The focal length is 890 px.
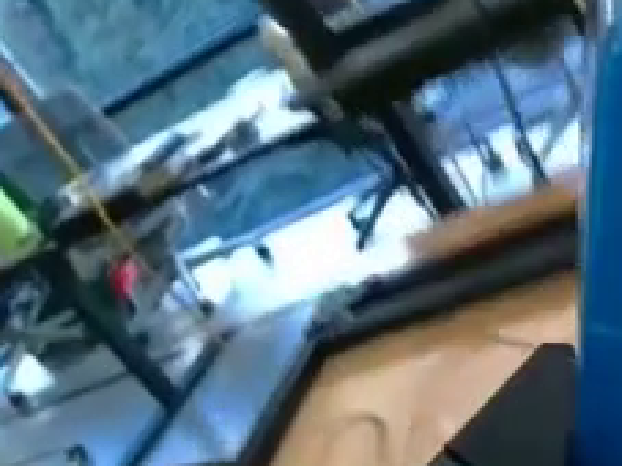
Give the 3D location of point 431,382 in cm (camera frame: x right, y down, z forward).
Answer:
(9.0, 11.0, 65.4)

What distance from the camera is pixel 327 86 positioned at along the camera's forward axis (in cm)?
108.1

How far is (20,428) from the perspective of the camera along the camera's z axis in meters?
4.121

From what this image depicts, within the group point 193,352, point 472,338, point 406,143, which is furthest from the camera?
point 193,352

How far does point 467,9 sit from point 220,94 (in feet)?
10.505

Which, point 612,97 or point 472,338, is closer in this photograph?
point 612,97

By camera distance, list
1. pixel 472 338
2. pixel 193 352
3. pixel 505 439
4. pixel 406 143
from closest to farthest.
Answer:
1. pixel 505 439
2. pixel 472 338
3. pixel 406 143
4. pixel 193 352

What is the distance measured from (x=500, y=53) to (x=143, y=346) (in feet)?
8.854

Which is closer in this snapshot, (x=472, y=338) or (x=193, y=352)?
(x=472, y=338)

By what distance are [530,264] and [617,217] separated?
640 mm

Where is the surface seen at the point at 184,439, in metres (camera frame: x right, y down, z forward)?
(-0.390, 0.674, 3.042)

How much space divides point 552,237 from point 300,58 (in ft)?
1.742

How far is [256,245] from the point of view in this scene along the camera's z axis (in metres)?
4.106

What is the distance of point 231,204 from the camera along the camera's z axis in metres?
4.033

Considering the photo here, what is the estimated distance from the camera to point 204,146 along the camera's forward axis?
2.370 m

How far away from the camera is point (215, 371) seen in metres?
3.375

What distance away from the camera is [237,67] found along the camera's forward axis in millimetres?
3981

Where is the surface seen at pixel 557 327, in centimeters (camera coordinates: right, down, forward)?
(17.5, 6.7, 61.2)

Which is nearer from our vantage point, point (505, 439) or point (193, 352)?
point (505, 439)

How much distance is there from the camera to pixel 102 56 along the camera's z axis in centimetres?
413.1

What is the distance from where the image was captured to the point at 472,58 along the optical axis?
37.89 inches

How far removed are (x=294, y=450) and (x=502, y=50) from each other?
1.611 ft

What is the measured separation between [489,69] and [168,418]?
8.315 feet
